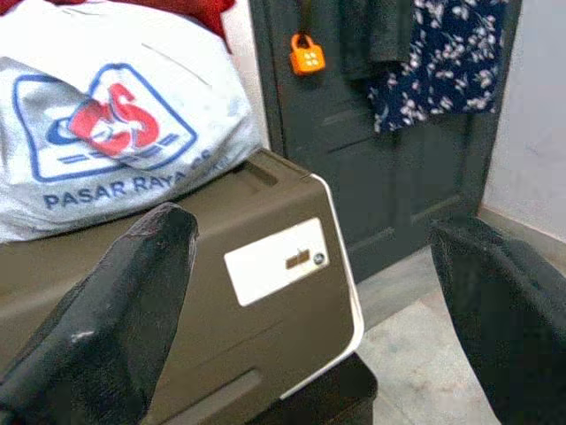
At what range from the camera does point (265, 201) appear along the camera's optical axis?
0.352m

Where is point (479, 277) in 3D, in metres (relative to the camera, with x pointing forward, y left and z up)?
(0.077, -0.042, -0.014)

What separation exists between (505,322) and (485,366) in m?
0.015

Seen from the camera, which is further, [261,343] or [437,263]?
[261,343]

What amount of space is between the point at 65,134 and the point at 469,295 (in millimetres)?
367

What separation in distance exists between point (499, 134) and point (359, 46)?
2.245ft

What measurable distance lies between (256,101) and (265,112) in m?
0.037

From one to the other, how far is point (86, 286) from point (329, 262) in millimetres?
325

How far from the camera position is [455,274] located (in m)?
0.088

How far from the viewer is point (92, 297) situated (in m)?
0.061

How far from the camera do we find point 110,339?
5.8 cm

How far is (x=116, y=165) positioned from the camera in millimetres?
351

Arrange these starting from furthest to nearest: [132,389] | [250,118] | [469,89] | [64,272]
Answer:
1. [469,89]
2. [250,118]
3. [64,272]
4. [132,389]

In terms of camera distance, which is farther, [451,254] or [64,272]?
[64,272]

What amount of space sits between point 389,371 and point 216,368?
0.728 meters

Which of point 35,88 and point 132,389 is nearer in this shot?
point 132,389

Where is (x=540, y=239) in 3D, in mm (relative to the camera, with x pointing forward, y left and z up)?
(1152, -821, -95)

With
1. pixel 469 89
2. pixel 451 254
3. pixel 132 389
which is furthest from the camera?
pixel 469 89

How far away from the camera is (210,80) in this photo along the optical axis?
1.313 feet

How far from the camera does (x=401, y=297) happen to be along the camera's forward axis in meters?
1.105

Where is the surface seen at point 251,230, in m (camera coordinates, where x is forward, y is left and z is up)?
(0.332, 0.029, -0.019)

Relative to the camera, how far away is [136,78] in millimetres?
349

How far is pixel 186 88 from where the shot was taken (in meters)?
0.381
